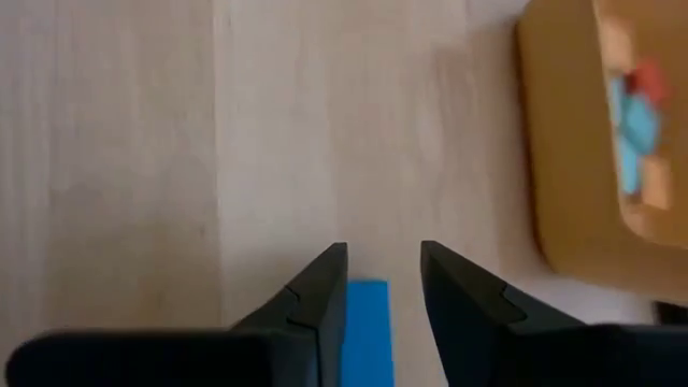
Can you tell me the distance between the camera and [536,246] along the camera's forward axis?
0.204m

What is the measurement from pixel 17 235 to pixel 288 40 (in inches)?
4.48

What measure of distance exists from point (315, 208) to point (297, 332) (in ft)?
0.290

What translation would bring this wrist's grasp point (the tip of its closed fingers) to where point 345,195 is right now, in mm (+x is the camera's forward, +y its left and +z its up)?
(40, 10, 19)

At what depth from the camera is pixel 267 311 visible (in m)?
0.065

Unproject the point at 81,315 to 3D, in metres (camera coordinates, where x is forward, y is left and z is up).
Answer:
(0.102, 0.078, -0.035)

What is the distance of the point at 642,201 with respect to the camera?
20.4 cm

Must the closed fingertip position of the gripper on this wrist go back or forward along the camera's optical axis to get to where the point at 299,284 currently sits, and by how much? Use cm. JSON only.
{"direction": "back", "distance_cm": 3.3}

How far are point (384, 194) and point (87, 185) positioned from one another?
0.110 meters

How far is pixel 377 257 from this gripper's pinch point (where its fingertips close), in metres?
0.044

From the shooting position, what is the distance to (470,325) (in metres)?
0.068

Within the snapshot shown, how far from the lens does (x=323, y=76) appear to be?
0.498ft

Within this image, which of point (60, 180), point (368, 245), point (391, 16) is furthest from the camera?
point (391, 16)

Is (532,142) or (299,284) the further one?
(532,142)

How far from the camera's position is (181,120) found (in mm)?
122

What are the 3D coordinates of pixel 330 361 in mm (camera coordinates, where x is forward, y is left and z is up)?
(81, 3, -39)

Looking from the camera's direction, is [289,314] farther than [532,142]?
No

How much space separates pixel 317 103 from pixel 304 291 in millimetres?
97

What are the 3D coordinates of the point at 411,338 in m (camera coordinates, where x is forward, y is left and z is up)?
(0.155, -0.029, -0.063)

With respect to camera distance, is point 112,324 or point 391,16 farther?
point 391,16

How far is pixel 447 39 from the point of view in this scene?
0.193 m

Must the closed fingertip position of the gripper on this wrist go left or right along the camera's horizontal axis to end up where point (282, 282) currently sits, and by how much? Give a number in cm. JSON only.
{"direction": "left", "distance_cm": 3.4}

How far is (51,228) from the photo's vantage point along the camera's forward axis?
102 millimetres

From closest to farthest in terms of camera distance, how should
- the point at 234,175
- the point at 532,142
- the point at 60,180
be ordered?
the point at 60,180
the point at 234,175
the point at 532,142

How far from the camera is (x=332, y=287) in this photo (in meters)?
0.078

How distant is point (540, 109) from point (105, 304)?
0.222 metres
